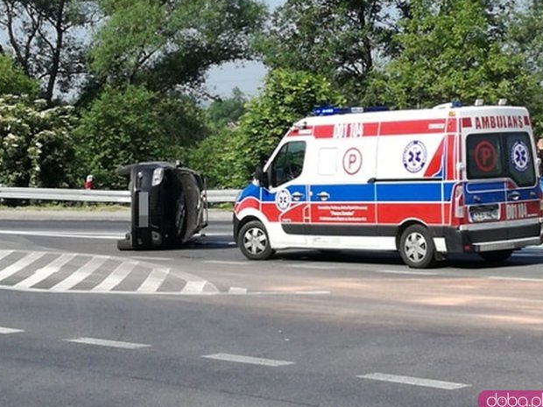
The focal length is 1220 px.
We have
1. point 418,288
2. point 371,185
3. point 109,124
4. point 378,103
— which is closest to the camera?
point 418,288

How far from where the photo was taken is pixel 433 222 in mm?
16747

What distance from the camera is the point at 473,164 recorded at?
54.6 ft

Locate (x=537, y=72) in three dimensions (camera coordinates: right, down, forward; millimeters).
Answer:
(11865, -5864, 54348)

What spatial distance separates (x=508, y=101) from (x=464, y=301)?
1286 inches

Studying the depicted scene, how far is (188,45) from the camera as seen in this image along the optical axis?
5765cm

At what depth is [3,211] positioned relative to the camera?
33136 millimetres

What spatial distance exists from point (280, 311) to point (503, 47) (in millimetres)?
41464

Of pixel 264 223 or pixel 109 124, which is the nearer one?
pixel 264 223

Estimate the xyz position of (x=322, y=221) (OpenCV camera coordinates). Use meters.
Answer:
(0.77, 0.28, 18.22)

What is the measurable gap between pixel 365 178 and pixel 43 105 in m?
25.9

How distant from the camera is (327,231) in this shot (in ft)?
59.7

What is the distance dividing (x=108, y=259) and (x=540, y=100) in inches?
1358

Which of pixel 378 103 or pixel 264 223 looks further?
pixel 378 103

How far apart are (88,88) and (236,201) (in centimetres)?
4363

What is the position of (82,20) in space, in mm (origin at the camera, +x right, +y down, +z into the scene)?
(-9500, -9213, 61310)

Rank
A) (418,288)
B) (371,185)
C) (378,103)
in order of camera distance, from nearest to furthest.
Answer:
(418,288)
(371,185)
(378,103)

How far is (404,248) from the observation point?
678 inches

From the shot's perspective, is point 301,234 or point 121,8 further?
point 121,8

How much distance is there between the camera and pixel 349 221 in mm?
17827

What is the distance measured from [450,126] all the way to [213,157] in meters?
32.8

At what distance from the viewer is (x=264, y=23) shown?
57.0 m

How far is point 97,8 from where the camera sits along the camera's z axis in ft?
197
